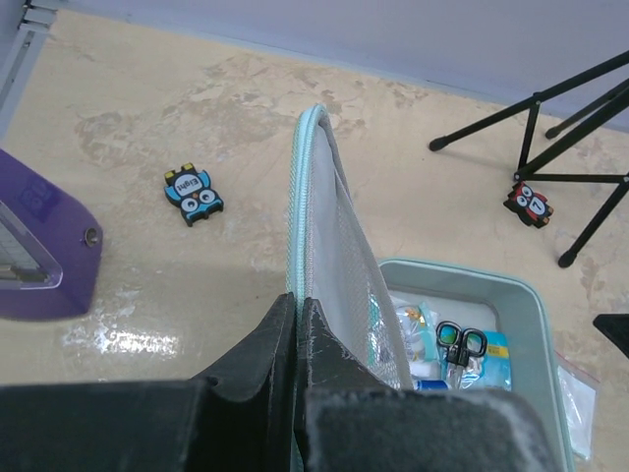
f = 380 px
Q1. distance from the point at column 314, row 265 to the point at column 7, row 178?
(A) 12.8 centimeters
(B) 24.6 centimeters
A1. B

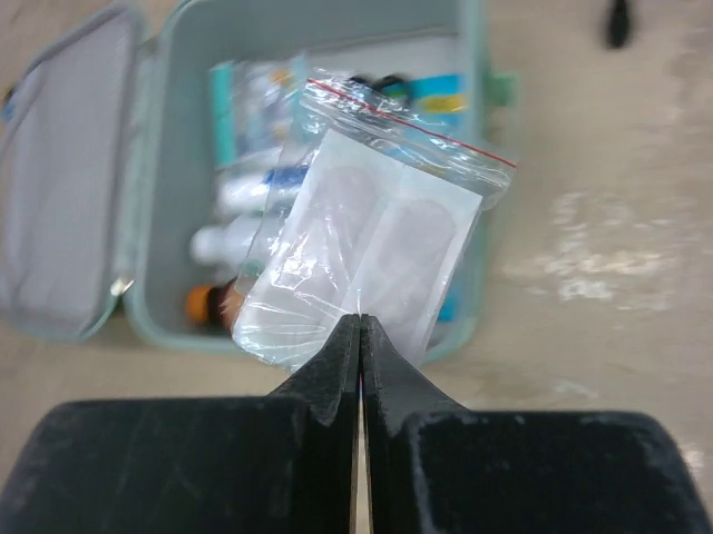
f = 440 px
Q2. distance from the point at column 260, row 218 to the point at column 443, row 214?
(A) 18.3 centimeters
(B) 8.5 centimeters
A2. A

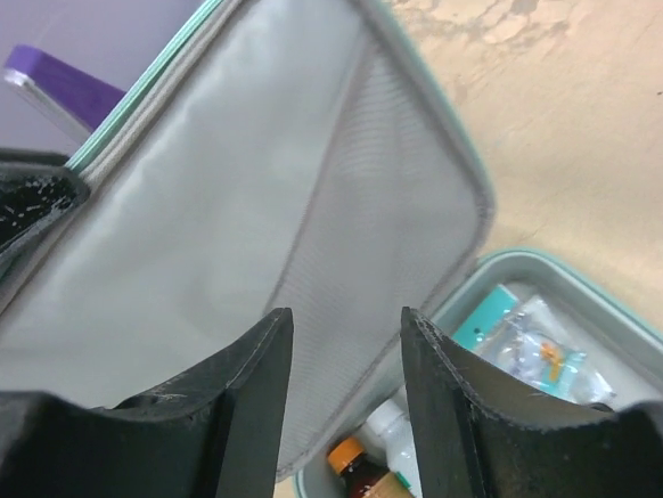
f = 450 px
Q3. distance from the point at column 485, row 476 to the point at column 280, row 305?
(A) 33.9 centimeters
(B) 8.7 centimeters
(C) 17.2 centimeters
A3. C

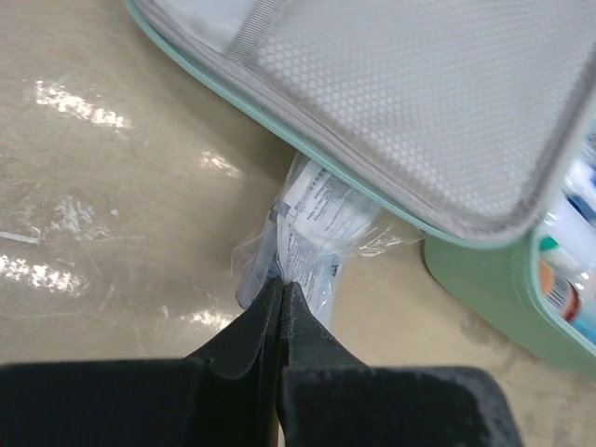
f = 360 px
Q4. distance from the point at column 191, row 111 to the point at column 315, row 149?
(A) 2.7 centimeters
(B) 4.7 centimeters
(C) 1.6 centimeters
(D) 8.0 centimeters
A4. D

